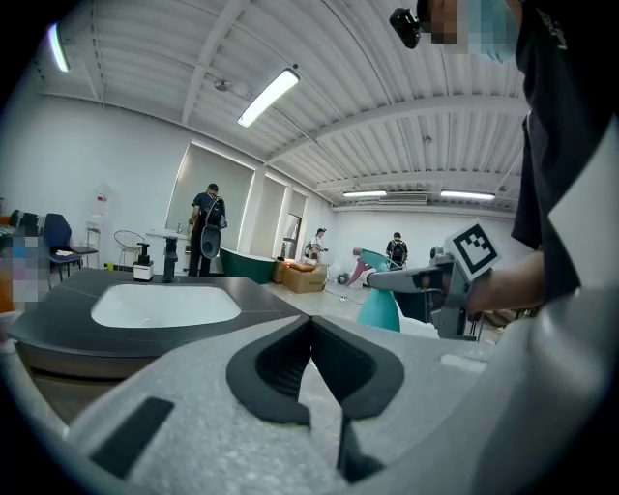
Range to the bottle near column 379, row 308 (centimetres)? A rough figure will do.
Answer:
21
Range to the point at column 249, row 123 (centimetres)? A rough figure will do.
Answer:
167
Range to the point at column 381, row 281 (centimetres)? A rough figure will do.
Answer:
21
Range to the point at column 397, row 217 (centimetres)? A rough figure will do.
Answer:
394
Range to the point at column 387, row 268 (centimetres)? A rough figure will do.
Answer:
22
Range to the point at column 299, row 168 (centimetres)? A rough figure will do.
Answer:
358
